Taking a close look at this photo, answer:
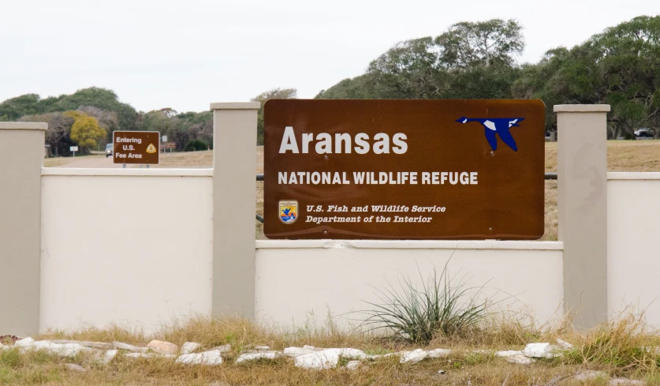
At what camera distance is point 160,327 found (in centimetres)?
800

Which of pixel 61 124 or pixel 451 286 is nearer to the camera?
pixel 451 286

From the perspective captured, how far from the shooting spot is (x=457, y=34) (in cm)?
7212

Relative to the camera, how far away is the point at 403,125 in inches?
326

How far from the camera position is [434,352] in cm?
647

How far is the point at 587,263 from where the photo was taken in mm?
8062

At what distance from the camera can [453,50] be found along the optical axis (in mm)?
70438

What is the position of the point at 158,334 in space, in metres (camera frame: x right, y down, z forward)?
(-1.75, 1.45, 7.80)

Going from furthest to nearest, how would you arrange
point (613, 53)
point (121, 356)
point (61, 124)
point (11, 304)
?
1. point (61, 124)
2. point (613, 53)
3. point (11, 304)
4. point (121, 356)

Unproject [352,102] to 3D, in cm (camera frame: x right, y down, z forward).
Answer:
(24, -98, 823)

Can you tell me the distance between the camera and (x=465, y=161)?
326 inches

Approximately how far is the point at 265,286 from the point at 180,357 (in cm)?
174

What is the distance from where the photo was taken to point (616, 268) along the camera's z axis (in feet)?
26.7

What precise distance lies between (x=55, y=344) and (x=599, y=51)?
56.4 meters

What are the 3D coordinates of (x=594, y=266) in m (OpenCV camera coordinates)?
(2.80, 0.78, 8.05)

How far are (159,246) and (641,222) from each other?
5.15 metres

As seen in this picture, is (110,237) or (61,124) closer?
(110,237)

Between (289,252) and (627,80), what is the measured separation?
52686 mm

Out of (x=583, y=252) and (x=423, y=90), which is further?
(x=423, y=90)

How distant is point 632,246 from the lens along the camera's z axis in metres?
8.15

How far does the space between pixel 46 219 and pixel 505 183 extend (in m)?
4.93

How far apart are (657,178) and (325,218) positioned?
3.57m

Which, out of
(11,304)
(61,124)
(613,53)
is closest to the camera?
(11,304)
